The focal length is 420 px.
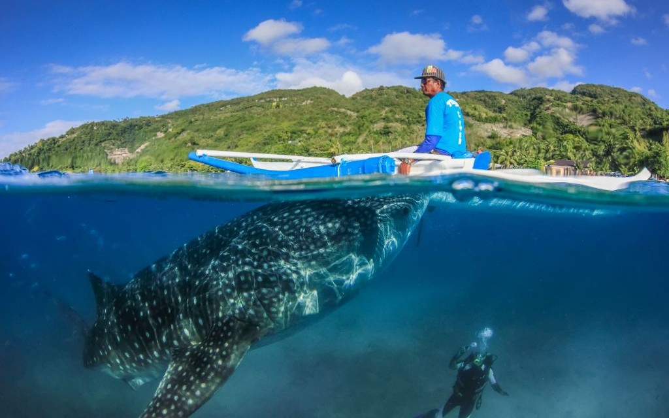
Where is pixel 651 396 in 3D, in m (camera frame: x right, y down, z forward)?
(7.56, 4.48, 10.12)

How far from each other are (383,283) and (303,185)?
5.47 meters

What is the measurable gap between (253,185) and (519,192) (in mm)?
6241

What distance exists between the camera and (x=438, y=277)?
20031 mm

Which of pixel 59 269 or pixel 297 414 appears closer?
pixel 297 414

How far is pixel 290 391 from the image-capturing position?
9.07m

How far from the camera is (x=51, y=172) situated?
11.7 meters

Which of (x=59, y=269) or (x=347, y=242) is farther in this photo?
(x=59, y=269)

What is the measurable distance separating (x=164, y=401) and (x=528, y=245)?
55.1 ft

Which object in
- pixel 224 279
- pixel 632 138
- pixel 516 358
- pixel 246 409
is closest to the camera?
pixel 224 279

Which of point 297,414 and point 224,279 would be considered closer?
point 224,279

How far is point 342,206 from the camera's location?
5703 mm

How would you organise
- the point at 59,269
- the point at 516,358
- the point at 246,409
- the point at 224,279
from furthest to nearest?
the point at 59,269, the point at 516,358, the point at 246,409, the point at 224,279

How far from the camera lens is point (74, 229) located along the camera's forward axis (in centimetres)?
1548

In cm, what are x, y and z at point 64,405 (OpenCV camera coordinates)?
(-531, 386, 835)

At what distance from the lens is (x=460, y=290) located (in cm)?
2098

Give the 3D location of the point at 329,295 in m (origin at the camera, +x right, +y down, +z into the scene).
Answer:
(-0.06, 1.09, 5.37)

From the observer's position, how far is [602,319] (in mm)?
15211

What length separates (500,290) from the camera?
2147cm

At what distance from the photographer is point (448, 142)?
6848 mm

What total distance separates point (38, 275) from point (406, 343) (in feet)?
43.5

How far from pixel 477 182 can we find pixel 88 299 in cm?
1208

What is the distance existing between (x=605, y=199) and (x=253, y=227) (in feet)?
29.7
